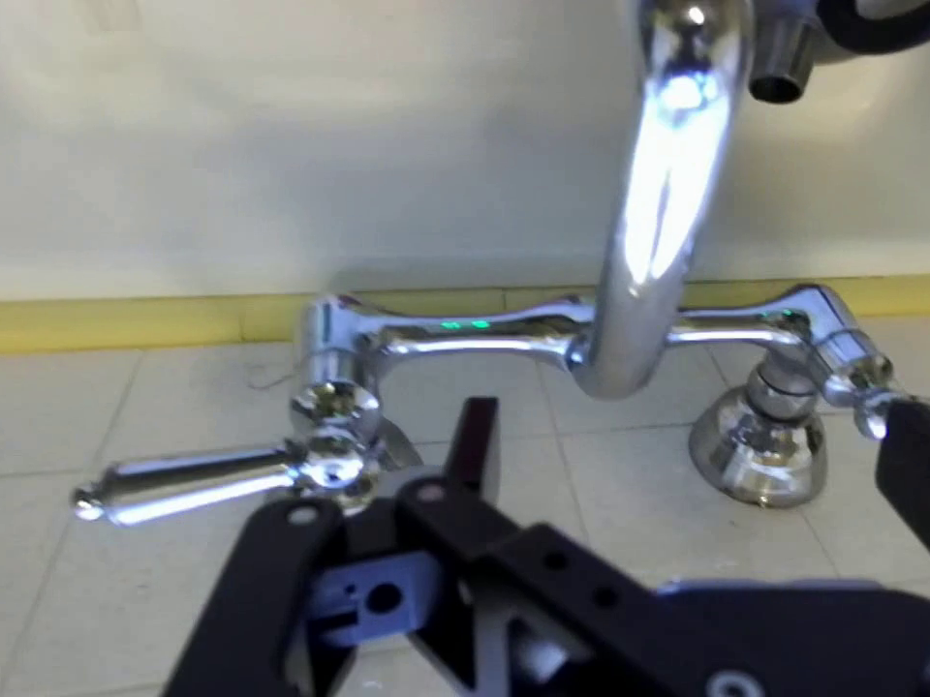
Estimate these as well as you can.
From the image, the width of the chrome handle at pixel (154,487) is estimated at 1.7 cm.
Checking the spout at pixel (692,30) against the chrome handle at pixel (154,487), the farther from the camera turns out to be the chrome handle.
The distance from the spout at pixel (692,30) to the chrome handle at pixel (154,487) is 19.3 cm.
